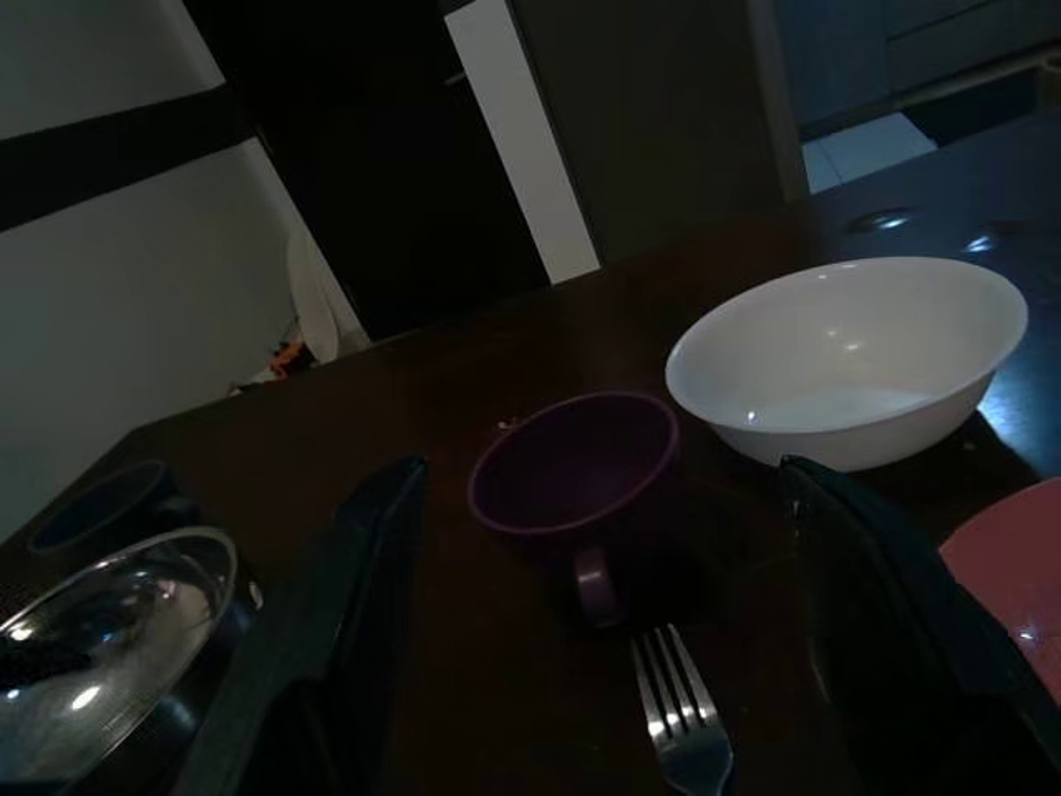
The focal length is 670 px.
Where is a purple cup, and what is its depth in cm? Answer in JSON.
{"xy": [569, 485], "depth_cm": 33.8}
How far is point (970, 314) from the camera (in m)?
0.310
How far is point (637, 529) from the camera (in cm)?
25.7
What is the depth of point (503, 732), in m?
0.265
